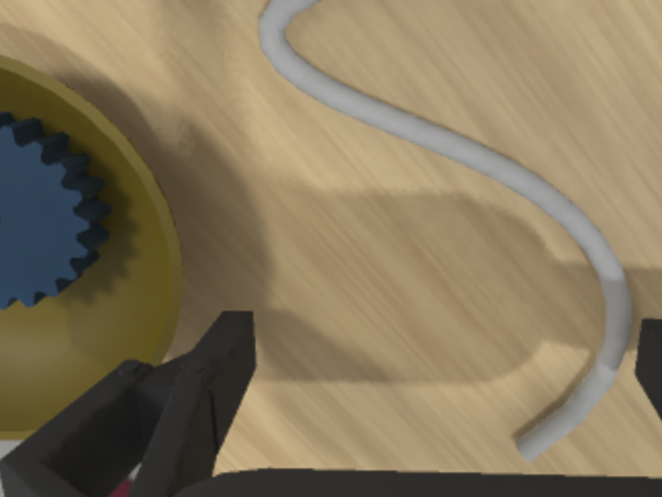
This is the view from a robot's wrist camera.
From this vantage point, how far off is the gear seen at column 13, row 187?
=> 0.154 meters.
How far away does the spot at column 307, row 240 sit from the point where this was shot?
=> 0.168 meters.
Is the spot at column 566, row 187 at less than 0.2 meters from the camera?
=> Yep.
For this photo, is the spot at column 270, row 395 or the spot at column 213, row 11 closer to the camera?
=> The spot at column 213, row 11.
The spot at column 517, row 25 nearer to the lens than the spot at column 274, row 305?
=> Yep.
